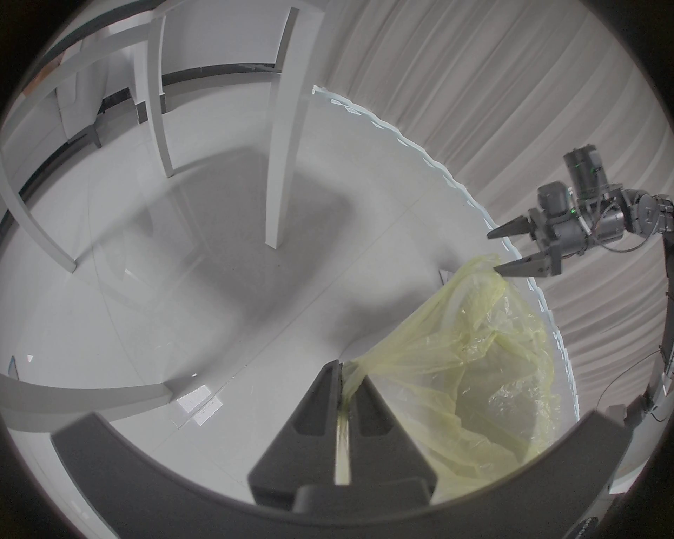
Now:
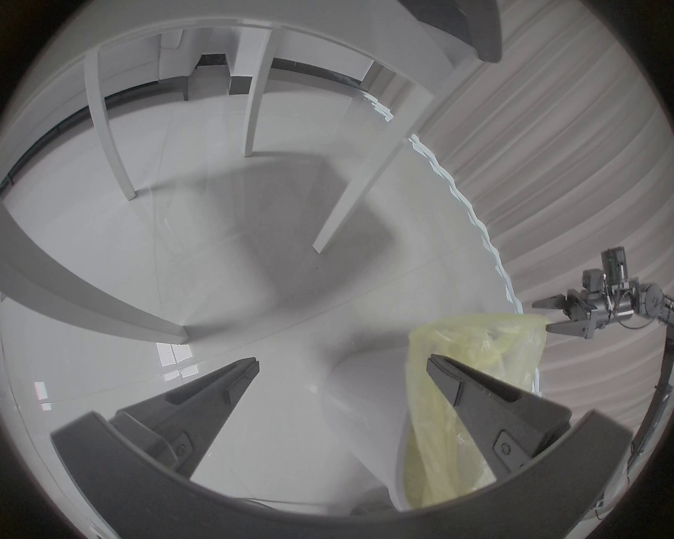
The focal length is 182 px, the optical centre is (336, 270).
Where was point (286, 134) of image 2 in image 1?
[207, 139]
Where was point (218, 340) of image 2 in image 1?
[203, 384]
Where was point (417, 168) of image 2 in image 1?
[357, 128]
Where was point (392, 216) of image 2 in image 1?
[345, 182]
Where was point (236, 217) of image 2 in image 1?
[176, 244]
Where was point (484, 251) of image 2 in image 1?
[451, 189]
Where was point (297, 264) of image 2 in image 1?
[256, 269]
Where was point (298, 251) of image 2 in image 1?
[253, 255]
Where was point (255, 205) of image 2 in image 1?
[191, 223]
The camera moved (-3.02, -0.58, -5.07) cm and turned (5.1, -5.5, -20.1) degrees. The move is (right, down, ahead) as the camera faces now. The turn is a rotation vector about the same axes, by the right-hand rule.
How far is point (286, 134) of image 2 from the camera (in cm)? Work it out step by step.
In image 1: (207, 139)
Lens distortion: too large to triangulate
Depth ≈ 56.1 cm
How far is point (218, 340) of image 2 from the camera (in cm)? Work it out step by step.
In image 1: (203, 384)
Lens distortion: too large to triangulate
Depth ≈ 27.2 cm
